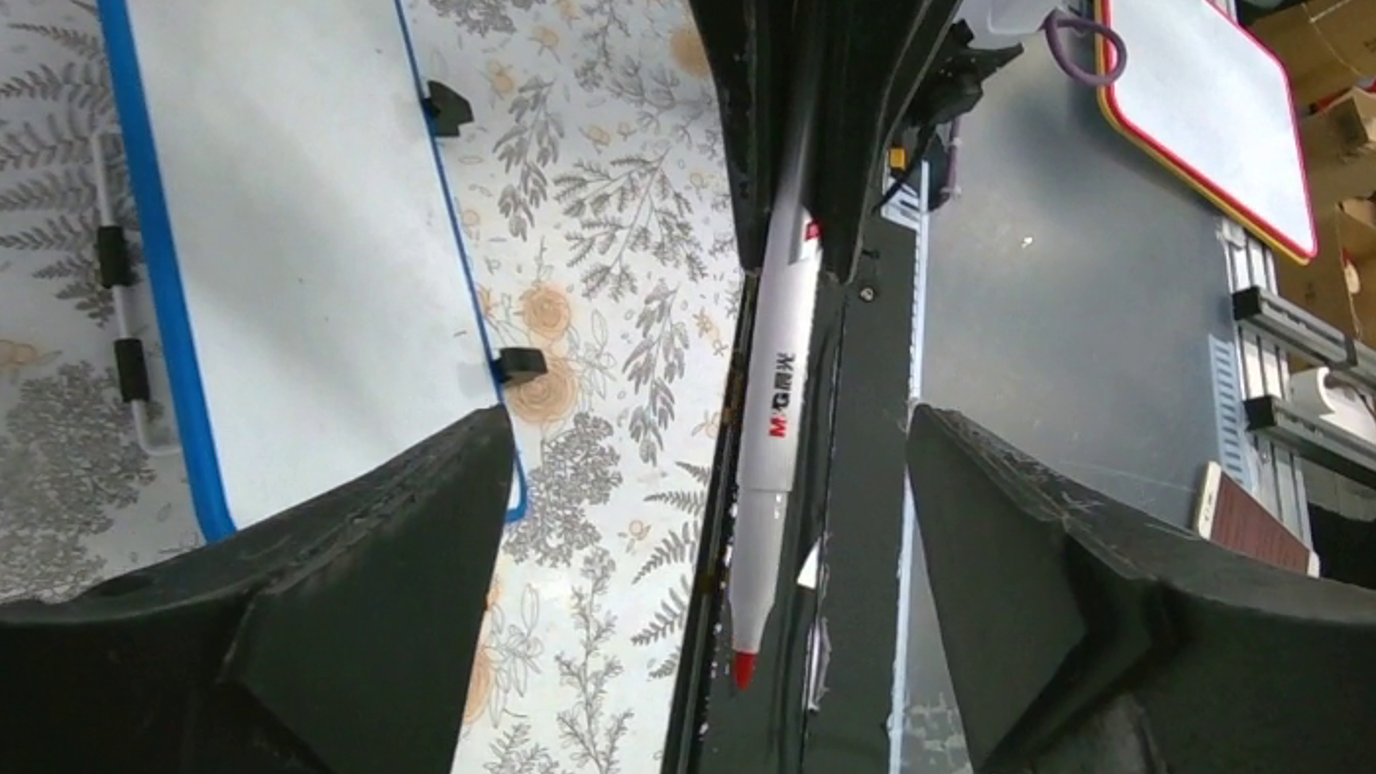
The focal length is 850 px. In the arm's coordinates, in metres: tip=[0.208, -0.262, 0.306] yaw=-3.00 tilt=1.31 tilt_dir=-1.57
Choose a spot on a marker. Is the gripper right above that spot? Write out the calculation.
Marker: at (787, 283)
Spot straight below the gripper: (422, 580)
Error right in the image ~ 0.007 m
Error up in the image ~ 0.024 m
Image right, in the arm's axes = (cos(yaw), sin(yaw)) = (cos(-3.00), sin(-3.00)) = (-0.990, -0.141)
Image up, in the arm's axes = (-sin(yaw), cos(yaw)) = (0.141, -0.990)
Move = error right * image right + error up * image up = 0.007 * (-0.990, -0.141) + 0.024 * (0.141, -0.990) = (-0.004, -0.025) m
Goal = tip + move = (0.208, -0.262) + (-0.004, -0.025) = (0.204, -0.287) m
Distance to move = sqrt((-0.004)**2 + (-0.025)**2) = 0.025 m
Lined up (within 0.02 m)? 0.025 >= 0.02, so no
